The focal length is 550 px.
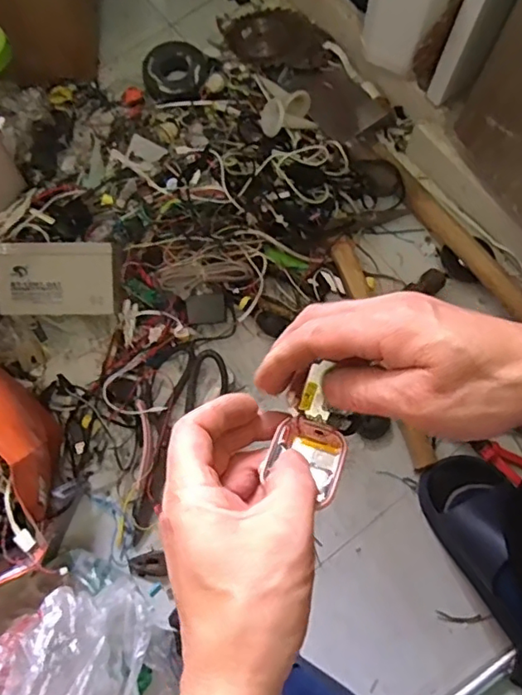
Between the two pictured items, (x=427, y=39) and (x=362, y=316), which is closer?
(x=362, y=316)

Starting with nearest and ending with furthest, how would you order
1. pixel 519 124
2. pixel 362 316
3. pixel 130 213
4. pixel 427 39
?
pixel 362 316 → pixel 519 124 → pixel 427 39 → pixel 130 213

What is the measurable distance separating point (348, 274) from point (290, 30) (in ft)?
1.429

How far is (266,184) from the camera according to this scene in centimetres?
76.3

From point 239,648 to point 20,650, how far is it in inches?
14.00

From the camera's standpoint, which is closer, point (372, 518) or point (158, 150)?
point (372, 518)

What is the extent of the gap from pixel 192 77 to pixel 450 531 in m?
0.733

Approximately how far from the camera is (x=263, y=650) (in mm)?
225

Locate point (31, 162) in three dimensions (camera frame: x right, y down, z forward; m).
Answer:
(-0.355, -0.287, 0.852)

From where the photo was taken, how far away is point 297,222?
2.555ft

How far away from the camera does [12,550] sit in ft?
1.733

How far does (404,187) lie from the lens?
78.4 cm

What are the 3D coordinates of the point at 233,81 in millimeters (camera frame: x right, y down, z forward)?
(-44, -419, 866)

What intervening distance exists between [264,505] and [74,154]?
74.3cm

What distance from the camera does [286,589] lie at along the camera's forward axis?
0.231 metres

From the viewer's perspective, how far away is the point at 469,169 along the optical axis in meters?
0.752

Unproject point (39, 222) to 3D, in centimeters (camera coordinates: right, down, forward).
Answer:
(-30.8, -17.3, 76.5)

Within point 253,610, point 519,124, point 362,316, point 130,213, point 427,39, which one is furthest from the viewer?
point 130,213

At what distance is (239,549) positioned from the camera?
0.237 metres

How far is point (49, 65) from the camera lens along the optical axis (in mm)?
853

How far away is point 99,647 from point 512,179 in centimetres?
68.1

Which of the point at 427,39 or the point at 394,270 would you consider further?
the point at 394,270

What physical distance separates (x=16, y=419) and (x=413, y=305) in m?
0.484
